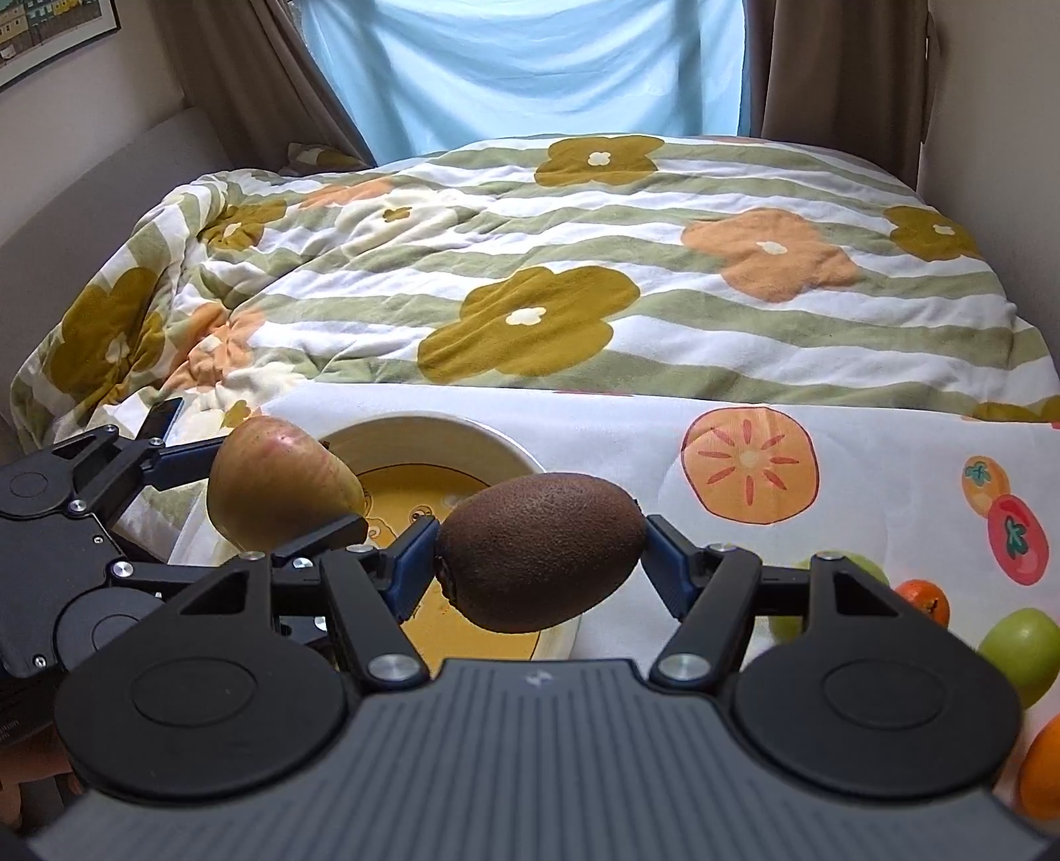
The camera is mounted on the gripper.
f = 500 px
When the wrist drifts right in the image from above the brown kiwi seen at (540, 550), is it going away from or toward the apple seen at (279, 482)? Away from.
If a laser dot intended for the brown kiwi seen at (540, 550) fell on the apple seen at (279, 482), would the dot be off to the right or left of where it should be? Left.
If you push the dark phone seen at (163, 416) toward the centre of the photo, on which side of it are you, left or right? Left.
